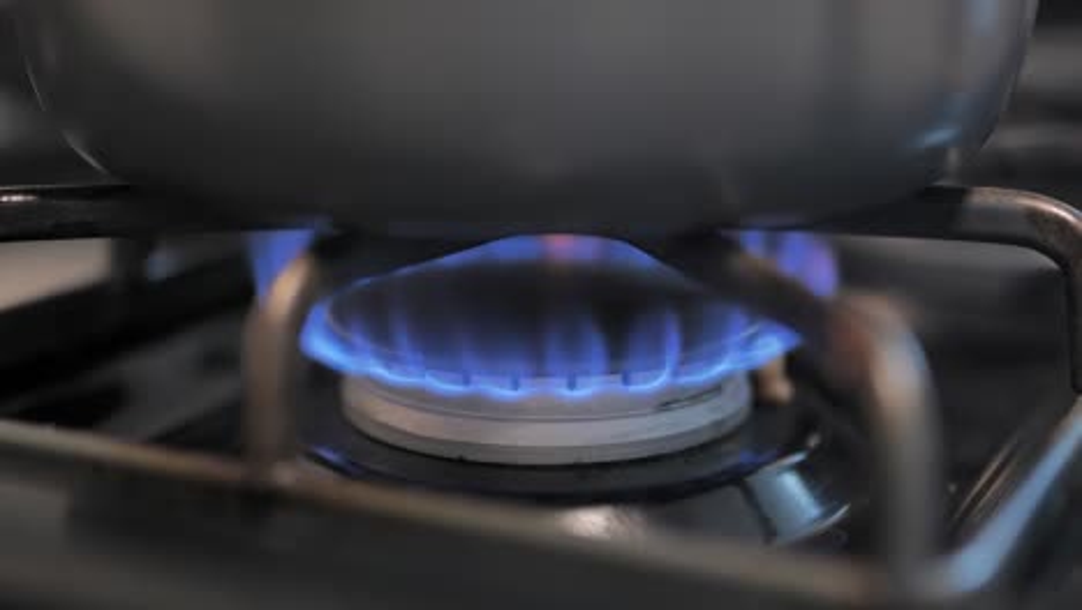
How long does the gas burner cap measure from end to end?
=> 7.0 cm
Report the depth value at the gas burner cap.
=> 36.1 cm
